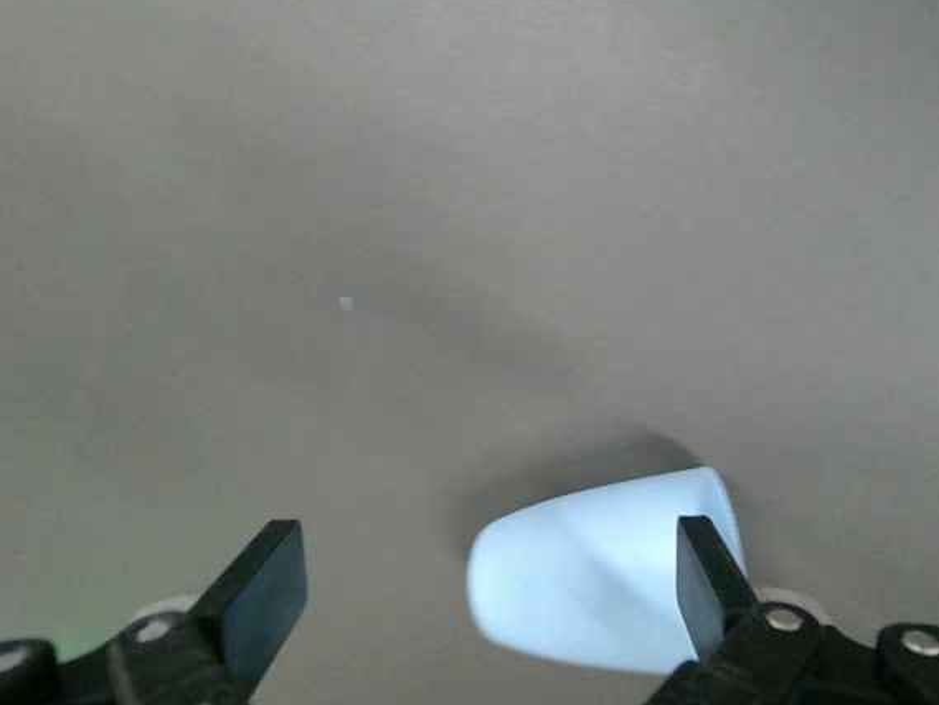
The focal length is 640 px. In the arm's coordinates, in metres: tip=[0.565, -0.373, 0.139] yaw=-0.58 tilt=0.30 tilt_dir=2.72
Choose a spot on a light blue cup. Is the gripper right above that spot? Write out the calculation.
Light blue cup: pixel (585, 585)
Where the gripper would land: (602, 407)
Error right in the image: about -0.003 m
Error up in the image: about -0.077 m
Image right, in the arm's axes = (cos(yaw), sin(yaw)) = (cos(-0.58), sin(-0.58)) = (0.836, -0.548)
Image up, in the arm's axes = (-sin(yaw), cos(yaw)) = (0.548, 0.836)
Move = error right * image right + error up * image up = -0.003 * (0.836, -0.548) + (-0.077) * (0.548, 0.836) = (-0.045, -0.063) m
Target = tip + move = (0.565, -0.373) + (-0.045, -0.063) = (0.520, -0.436) m
Length of the move = sqrt((-0.045)^2 + (-0.063)^2) = 0.077 m
Lined up (within 0.02 m)? 0.077 >= 0.02, so no
